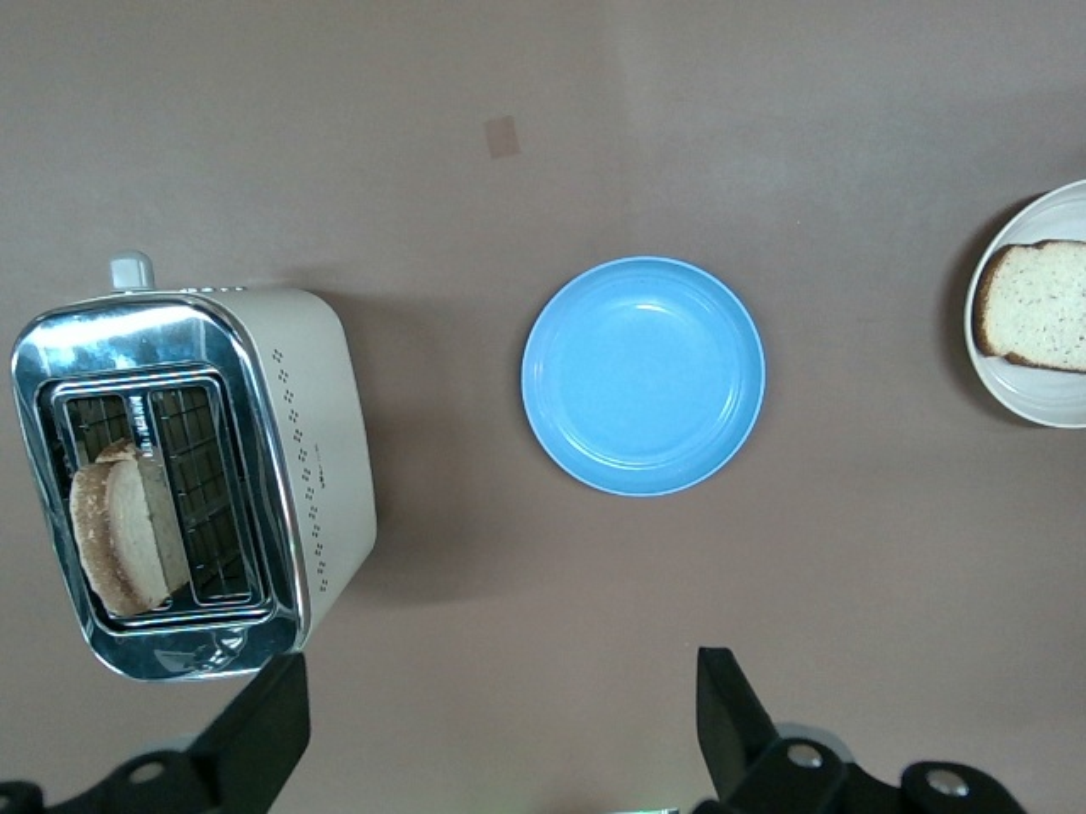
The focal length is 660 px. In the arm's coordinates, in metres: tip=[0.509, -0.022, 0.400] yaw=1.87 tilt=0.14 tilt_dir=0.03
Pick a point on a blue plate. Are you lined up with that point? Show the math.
Blue plate: at (642, 373)
Where the gripper would land: (553, 385)
Error right in the picture ≈ 0.075 m
Error up in the picture ≈ 0.008 m
Picture right, in the arm's axes = (cos(yaw), sin(yaw)) = (cos(1.87), sin(1.87)) = (-0.295, 0.956)
Picture up, in the arm's axes = (-sin(yaw), cos(yaw)) = (-0.956, -0.295)
Move = error right × picture right + error up × picture up = 0.075 × (-0.295, 0.956) + 0.008 × (-0.956, -0.295) = (-0.030, 0.069) m
Goal = tip + move = (0.509, -0.022) + (-0.030, 0.069) = (0.479, 0.047) m
Distance to move = √((-0.030)² + 0.069²) = 0.075 m
Lined up (within 0.02 m)? 0.075 ≥ 0.02, so no
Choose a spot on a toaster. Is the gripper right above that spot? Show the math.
Toaster: at (224, 382)
Where the gripper would land: (553, 385)
Error right in the picture ≈ -0.187 m
Error up in the picture ≈ 0.036 m
Picture right, in the arm's axes = (cos(yaw), sin(yaw)) = (cos(1.87), sin(1.87)) = (-0.295, 0.956)
Picture up, in the arm's axes = (-sin(yaw), cos(yaw)) = (-0.956, -0.295)
Move = error right × picture right + error up × picture up = -0.187 × (-0.295, 0.956) + 0.036 × (-0.956, -0.295) = (0.021, -0.189) m
Goal = tip + move = (0.509, -0.022) + (0.021, -0.189) = (0.530, -0.211) m
Distance to move = √(0.021² + (-0.189)²) = 0.190 m
Lined up (within 0.02 m)? 0.190 ≥ 0.02, so no
